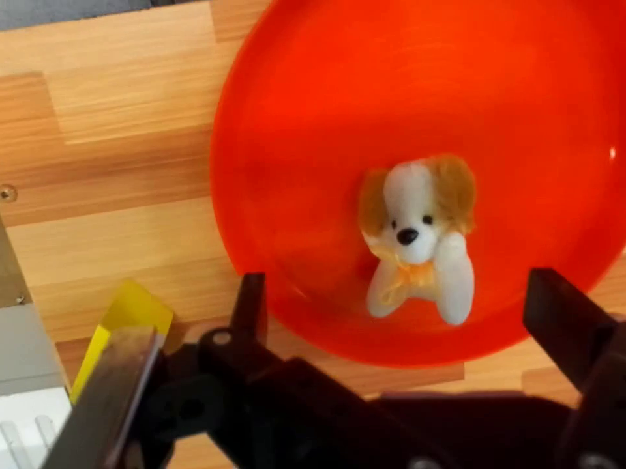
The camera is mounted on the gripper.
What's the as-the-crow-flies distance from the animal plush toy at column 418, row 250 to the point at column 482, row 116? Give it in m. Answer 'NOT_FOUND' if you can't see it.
Approximately 0.065 meters.
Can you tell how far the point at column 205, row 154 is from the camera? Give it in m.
Approximately 0.211 meters.
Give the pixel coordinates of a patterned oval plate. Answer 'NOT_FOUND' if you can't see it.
NOT_FOUND
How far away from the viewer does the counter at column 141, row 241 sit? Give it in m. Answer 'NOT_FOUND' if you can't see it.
Approximately 0.224 meters.
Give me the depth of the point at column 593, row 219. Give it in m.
Approximately 0.219 meters.
